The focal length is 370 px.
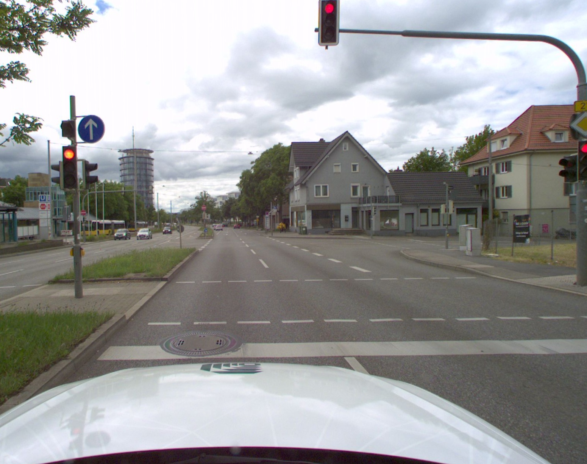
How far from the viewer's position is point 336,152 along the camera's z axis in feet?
148

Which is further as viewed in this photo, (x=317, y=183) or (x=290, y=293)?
(x=317, y=183)

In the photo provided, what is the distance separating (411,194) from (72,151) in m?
40.4

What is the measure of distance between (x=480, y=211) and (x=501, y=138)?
11.2 metres

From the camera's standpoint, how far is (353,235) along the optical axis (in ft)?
135

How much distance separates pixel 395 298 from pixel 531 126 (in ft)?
157

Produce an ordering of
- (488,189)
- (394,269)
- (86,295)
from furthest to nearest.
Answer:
(488,189)
(394,269)
(86,295)

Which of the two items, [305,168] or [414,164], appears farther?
[414,164]

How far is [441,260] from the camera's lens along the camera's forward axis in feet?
47.8

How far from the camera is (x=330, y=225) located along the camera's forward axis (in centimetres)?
4551

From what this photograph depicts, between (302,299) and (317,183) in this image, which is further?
(317,183)

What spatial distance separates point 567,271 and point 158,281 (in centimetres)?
1090

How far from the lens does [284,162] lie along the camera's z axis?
195 feet

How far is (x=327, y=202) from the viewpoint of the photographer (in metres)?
45.1

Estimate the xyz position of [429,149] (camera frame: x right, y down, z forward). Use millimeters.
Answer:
(17696, -11147, 53939)

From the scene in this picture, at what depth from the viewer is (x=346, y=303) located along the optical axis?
24.1ft

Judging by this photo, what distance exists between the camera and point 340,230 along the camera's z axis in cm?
4415

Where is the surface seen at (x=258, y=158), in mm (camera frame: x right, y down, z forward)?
(-6485, -12669, 63584)

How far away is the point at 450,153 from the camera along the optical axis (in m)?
62.3

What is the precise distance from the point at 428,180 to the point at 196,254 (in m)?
34.8

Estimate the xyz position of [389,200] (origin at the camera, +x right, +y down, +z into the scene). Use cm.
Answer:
(978, -338, 4180)

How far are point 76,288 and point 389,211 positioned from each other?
134 ft

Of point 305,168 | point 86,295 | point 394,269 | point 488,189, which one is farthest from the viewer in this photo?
point 488,189
